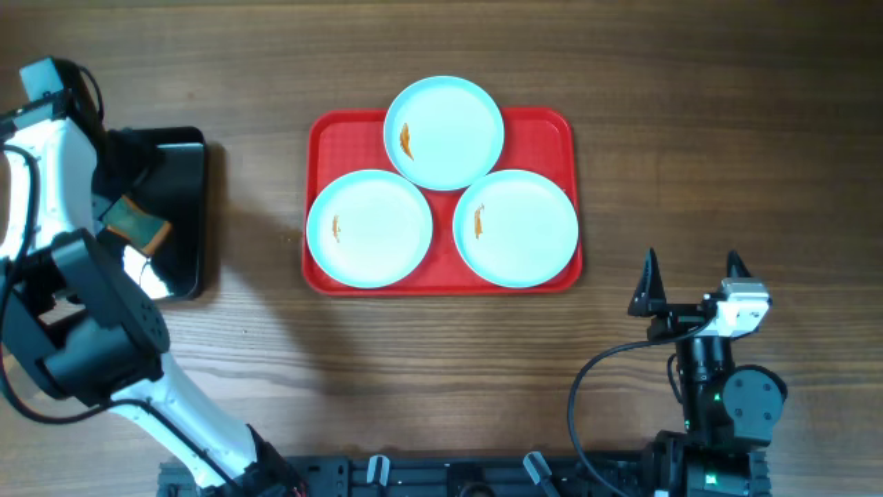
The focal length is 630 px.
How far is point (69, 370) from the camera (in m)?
0.489
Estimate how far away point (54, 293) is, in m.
0.507
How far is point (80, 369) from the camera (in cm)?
49.2
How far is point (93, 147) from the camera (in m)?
0.621
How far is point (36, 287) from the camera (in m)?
0.496
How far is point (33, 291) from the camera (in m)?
0.498
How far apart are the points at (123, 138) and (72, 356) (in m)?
0.395
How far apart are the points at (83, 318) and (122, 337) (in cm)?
3.7
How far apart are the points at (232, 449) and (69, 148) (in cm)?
33.0
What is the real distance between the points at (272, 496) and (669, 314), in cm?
49.6
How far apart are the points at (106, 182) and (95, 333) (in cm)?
31.2
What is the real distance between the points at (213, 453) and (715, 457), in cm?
50.8
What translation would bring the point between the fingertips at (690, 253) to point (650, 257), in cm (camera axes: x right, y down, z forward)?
-5.3, 0.5, -1.7
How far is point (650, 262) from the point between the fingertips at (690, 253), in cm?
5.9
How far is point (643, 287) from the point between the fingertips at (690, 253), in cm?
7.0
